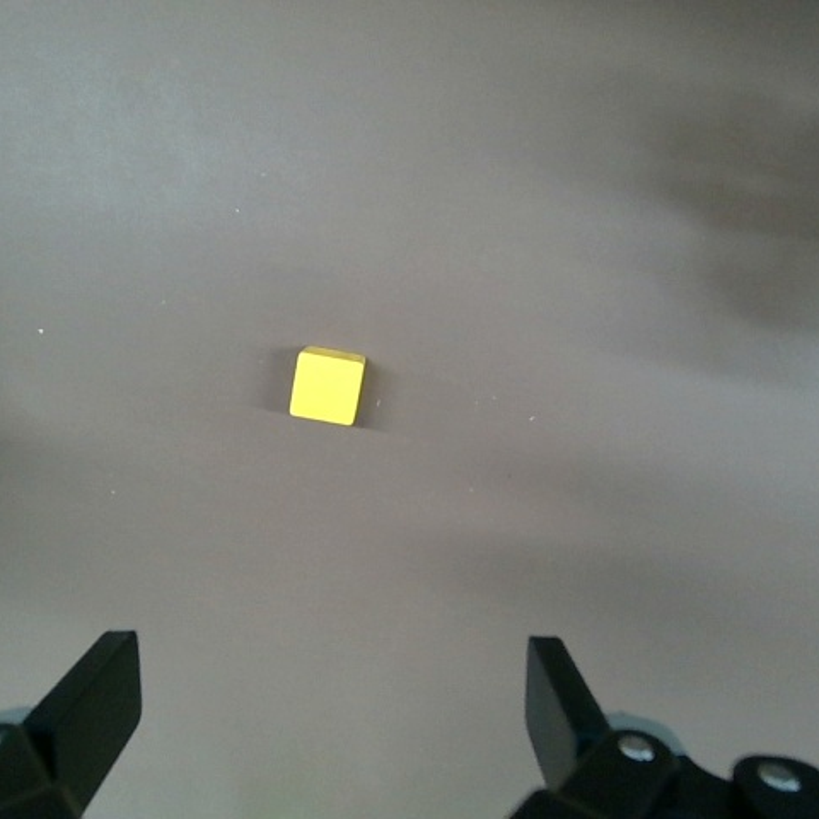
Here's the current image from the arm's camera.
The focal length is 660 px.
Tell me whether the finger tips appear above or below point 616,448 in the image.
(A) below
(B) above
A
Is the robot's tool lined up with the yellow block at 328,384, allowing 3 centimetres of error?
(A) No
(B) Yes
A
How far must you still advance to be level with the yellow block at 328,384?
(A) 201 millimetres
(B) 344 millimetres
B
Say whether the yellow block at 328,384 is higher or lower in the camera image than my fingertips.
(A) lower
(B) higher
B
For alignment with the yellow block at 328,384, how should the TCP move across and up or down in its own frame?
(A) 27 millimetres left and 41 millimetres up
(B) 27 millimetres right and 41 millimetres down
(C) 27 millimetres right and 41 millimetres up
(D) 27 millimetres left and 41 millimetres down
A
